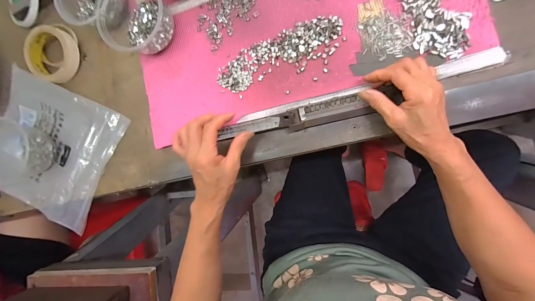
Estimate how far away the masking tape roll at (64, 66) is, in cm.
44.1
